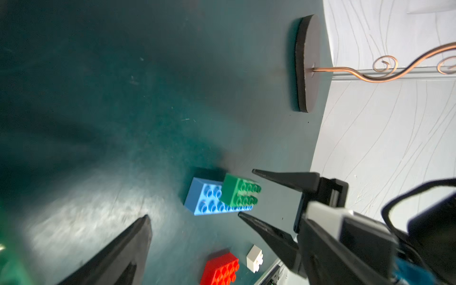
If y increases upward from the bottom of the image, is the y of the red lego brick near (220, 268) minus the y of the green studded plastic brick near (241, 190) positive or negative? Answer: negative
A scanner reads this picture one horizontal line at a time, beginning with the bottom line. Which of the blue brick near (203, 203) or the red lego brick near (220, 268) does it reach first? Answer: the red lego brick
